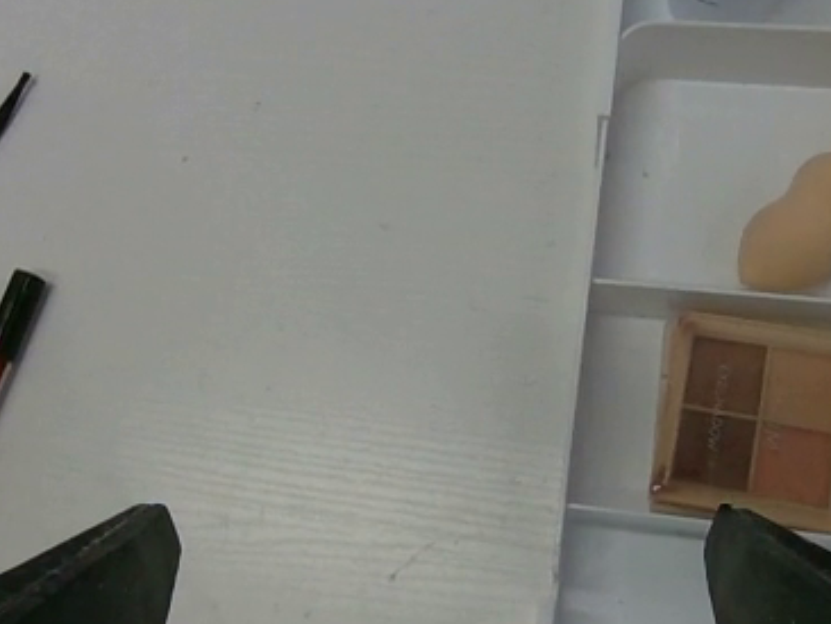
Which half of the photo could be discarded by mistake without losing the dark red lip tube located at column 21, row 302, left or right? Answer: right
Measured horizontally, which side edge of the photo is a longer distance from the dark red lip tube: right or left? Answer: right
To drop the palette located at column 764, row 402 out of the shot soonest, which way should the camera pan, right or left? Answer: left
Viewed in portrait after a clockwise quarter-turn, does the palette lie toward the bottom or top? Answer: bottom
